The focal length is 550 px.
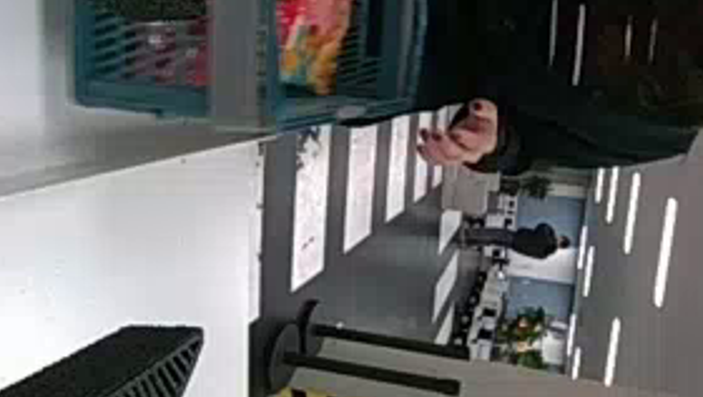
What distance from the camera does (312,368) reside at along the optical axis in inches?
105.05

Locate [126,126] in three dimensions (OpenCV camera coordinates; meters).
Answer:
(-0.212, -0.069, 0.539)

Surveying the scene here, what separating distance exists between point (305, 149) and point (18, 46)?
231.2 cm

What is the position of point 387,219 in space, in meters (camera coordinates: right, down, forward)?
(0.307, 0.171, 4.451)

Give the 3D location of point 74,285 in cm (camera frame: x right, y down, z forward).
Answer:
(-23.7, 7.4, 49.8)

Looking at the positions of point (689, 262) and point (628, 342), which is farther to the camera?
point (628, 342)

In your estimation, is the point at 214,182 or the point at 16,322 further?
the point at 214,182

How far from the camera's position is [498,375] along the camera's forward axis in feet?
9.848

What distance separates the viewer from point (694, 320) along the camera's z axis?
15.567ft

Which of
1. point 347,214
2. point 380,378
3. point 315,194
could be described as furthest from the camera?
point 347,214

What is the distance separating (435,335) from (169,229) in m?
7.350

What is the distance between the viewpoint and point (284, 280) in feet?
8.952

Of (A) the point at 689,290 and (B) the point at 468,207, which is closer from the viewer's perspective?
(A) the point at 689,290

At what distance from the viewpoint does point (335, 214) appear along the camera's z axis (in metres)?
3.262

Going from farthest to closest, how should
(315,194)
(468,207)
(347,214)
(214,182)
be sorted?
(468,207) > (347,214) > (315,194) > (214,182)

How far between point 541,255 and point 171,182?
8.598 meters

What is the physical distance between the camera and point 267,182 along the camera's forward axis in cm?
243.1

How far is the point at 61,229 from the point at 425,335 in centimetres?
664.0

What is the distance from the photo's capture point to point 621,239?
28.963 ft

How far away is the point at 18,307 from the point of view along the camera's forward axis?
45.0 centimetres

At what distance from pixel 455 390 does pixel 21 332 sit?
7.356ft

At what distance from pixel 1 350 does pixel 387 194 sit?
3953mm

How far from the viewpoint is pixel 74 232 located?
19.27 inches
